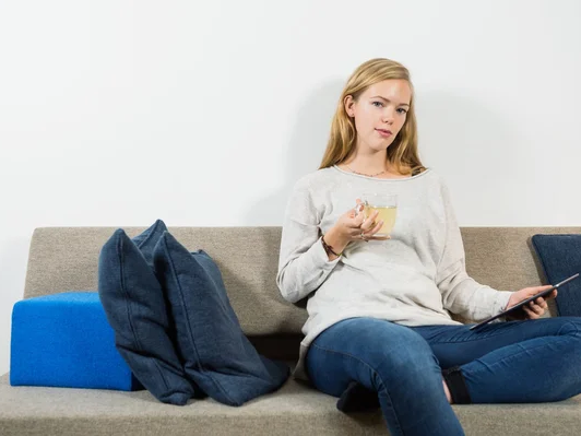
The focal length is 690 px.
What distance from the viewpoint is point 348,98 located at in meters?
2.14

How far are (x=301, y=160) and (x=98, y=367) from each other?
100 centimetres

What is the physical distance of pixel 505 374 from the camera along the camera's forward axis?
160 cm

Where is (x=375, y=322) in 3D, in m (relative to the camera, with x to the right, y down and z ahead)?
(0.20, 0.25, 1.67)

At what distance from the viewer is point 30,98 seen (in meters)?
2.38

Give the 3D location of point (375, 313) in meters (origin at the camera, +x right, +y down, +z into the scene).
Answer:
(0.22, 0.25, 1.82)

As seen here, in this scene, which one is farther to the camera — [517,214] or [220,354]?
[517,214]

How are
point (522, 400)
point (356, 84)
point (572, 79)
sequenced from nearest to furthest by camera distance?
point (522, 400)
point (356, 84)
point (572, 79)

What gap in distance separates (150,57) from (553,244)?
1.49 metres

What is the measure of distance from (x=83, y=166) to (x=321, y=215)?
0.88 meters

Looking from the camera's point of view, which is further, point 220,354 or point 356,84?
point 356,84

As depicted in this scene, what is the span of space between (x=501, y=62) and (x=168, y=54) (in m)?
1.18

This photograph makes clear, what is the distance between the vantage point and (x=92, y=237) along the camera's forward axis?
2212mm

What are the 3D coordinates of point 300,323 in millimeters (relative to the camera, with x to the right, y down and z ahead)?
(32, 329, 2154)

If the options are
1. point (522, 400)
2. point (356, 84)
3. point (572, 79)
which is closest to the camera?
point (522, 400)

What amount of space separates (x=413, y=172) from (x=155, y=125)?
0.90 m

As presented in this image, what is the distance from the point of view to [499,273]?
225 cm

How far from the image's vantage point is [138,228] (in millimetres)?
2232

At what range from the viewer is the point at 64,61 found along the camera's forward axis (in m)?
2.39

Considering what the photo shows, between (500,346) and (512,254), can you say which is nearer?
(500,346)

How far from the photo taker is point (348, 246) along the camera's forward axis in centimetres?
198

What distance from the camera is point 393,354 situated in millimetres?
1494

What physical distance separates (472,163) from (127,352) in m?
1.42
